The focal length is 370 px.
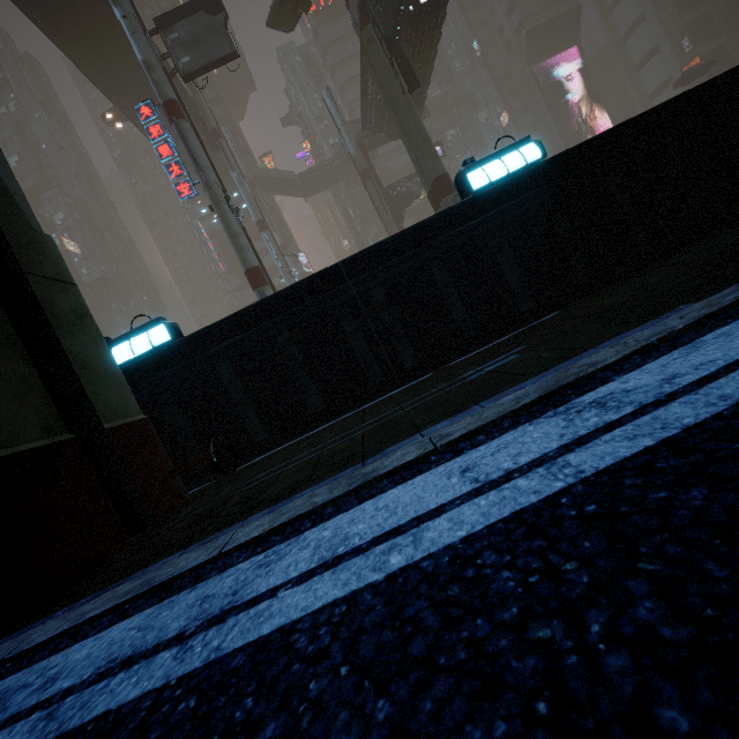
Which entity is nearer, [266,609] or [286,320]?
[266,609]

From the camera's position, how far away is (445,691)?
653 millimetres

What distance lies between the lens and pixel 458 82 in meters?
58.3

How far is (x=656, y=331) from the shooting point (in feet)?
6.59

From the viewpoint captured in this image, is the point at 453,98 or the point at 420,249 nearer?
the point at 420,249

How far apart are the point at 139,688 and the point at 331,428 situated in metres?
3.41

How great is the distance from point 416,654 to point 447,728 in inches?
6.6

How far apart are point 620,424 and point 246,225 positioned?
6380cm

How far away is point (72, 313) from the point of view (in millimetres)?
4117

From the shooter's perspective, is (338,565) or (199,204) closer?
(338,565)

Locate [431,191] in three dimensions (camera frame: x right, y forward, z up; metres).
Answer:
(3.26, 19.50, 9.41)

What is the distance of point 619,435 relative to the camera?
1201mm

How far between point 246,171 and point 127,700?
56.7m

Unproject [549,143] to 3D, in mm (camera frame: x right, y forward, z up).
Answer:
(28974, 59625, 36427)

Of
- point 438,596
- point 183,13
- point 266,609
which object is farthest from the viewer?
point 183,13

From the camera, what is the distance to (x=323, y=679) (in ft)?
2.65

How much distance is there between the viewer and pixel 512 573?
0.85 meters

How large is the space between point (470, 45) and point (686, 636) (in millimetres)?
78712

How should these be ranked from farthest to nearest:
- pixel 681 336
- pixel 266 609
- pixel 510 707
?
1. pixel 681 336
2. pixel 266 609
3. pixel 510 707

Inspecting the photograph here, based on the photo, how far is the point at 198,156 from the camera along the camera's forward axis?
59.3ft

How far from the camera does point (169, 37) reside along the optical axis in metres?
19.2

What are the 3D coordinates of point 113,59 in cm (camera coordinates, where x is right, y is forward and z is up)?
(-1923, 2778, 2331)

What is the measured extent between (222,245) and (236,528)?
62874mm
